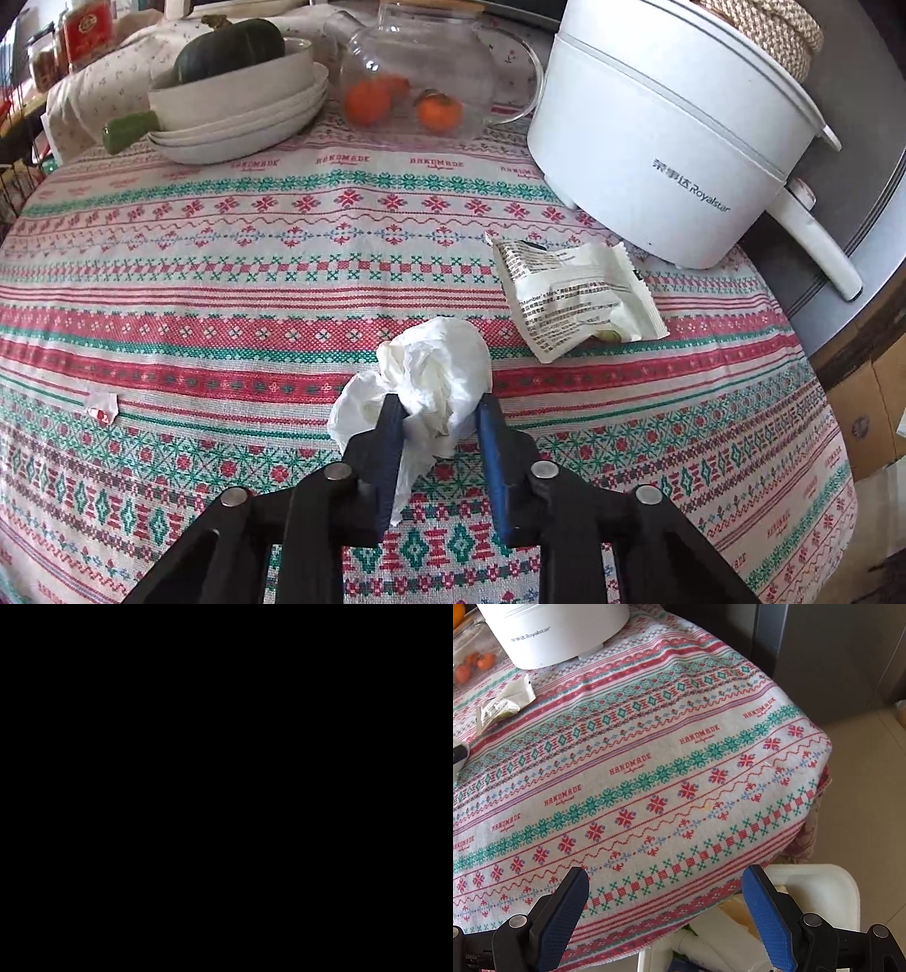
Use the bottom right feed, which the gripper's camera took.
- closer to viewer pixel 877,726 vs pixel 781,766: pixel 781,766
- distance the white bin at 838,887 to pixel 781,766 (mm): 157
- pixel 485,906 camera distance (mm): 175
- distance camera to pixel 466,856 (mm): 200
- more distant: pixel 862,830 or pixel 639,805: pixel 862,830
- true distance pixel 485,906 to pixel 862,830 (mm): 727
